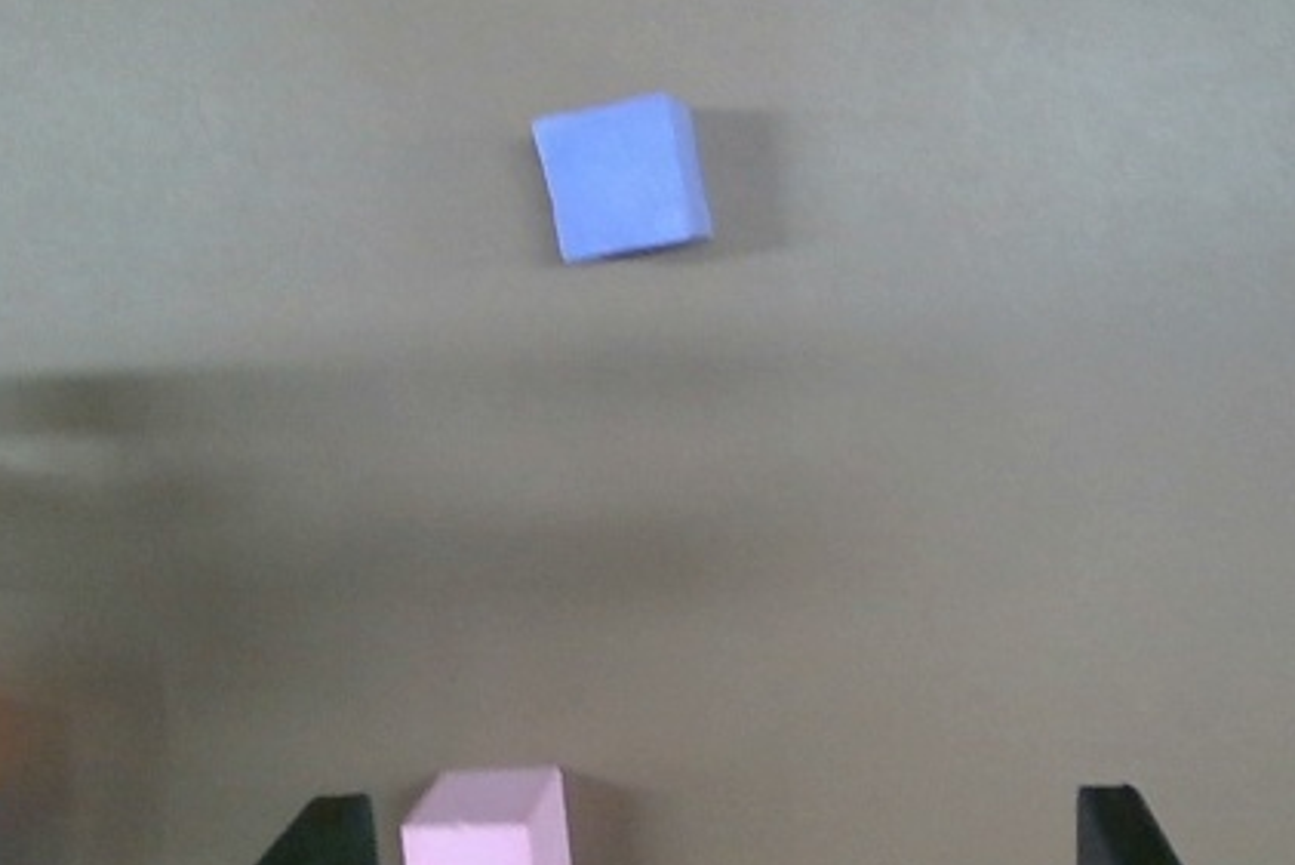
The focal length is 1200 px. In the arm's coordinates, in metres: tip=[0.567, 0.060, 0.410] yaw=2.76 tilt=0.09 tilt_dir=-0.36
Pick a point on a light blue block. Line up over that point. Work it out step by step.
Light blue block: at (622, 164)
Going straight down, the gripper lands at: (858, 394)
Offset right in the picture ≈ -0.095 m
Offset up in the picture ≈ 0.107 m
Picture right, in the arm's axes = (cos(yaw), sin(yaw)) = (cos(2.76), sin(2.76)) = (-0.928, 0.372)
Picture up, in the arm's axes = (-sin(yaw), cos(yaw)) = (-0.372, -0.928)
Move = offset right · picture right + offset up · picture up = -0.095 · (-0.928, 0.372) + 0.107 · (-0.372, -0.928) = (0.048, -0.135) m
New position = tip + move = (0.567, 0.060) + (0.048, -0.135) = (0.615, -0.075) m
Length of the move = √(0.048² + (-0.135)²) = 0.143 m
Lined up to begin with (within 0.02 m)? 0.143 ≥ 0.02, so no
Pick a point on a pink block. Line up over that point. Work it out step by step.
Pink block: at (484, 841)
Going straight down, the gripper lands at: (858, 394)
Offset right in the picture ≈ -0.172 m
Offset up in the picture ≈ -0.198 m
Picture right, in the arm's axes = (cos(yaw), sin(yaw)) = (cos(2.76), sin(2.76)) = (-0.928, 0.372)
Picture up, in the arm's axes = (-sin(yaw), cos(yaw)) = (-0.372, -0.928)
Move = offset right · picture right + offset up · picture up = -0.172 · (-0.928, 0.372) + (-0.198) · (-0.372, -0.928) = (0.233, 0.120) m
New position = tip + move = (0.567, 0.060) + (0.233, 0.120) = (0.800, 0.180) m
Length of the move = √(0.233² + 0.120²) = 0.262 m
Lined up to begin with (within 0.02 m)? 0.262 ≥ 0.02, so no
